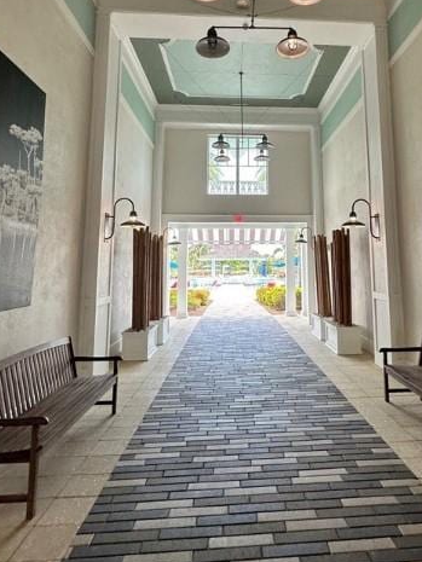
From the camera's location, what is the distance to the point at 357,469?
9.56 feet

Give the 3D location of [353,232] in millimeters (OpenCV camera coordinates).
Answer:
(2721, -936, 7056)

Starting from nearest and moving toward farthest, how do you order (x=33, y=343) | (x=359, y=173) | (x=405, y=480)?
(x=405, y=480) < (x=33, y=343) < (x=359, y=173)

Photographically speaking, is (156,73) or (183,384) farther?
(156,73)

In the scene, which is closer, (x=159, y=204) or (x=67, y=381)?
(x=67, y=381)

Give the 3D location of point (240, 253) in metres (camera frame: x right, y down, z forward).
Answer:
(1.39, -1.37, 17.67)

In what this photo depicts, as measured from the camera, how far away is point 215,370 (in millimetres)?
5830

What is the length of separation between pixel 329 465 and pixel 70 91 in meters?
4.61

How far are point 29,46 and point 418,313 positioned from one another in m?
5.12

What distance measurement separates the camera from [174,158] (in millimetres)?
9335

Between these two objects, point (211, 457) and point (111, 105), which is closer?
point (211, 457)

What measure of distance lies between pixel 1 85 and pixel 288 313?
378 inches

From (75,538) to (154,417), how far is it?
67.7 inches

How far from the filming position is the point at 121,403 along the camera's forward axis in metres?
4.63

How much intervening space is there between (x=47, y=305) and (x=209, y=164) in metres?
6.19

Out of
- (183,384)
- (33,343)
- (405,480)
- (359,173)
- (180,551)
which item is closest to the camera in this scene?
(180,551)

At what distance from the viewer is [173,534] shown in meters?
2.41

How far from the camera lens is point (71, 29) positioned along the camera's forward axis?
14.5 feet

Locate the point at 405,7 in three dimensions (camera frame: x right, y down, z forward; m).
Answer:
(2.56, -3.60, 4.36)

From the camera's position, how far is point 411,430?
3.46m

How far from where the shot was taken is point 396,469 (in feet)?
9.40

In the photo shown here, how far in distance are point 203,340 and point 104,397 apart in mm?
3489

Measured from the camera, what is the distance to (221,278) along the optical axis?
22.0 meters
